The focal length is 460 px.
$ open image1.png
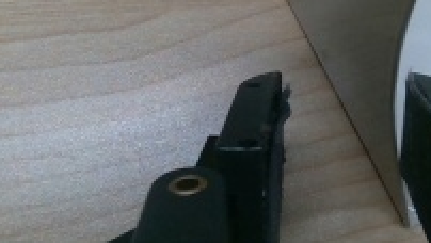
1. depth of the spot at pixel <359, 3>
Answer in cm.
8.1 centimetres
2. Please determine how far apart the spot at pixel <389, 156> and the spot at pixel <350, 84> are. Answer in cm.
2.3 centimetres
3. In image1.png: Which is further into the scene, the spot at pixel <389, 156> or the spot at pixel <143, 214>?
the spot at pixel <389, 156>
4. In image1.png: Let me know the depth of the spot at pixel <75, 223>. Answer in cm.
10.7 centimetres
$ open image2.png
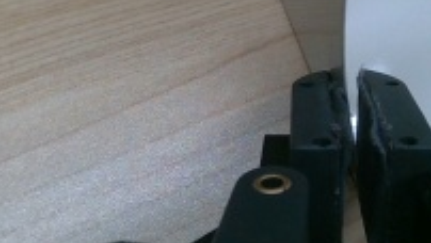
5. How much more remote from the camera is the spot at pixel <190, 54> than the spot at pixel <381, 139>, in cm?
5.1 centimetres
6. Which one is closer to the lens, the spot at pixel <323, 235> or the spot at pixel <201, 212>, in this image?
the spot at pixel <323, 235>
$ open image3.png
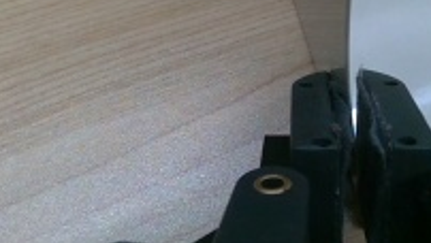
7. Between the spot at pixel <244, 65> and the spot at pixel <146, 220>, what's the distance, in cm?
4.6 centimetres
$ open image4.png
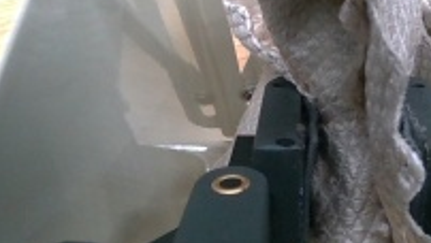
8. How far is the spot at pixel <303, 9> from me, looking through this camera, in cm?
8.7 centimetres
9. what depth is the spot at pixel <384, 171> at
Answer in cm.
7.7 centimetres
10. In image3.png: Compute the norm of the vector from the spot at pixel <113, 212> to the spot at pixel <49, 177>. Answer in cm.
1.8 centimetres
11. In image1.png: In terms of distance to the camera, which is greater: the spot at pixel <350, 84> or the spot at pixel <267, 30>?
the spot at pixel <267, 30>
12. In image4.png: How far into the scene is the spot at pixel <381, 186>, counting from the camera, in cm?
7.8 centimetres
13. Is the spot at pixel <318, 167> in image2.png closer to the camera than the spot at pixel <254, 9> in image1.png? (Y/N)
Y
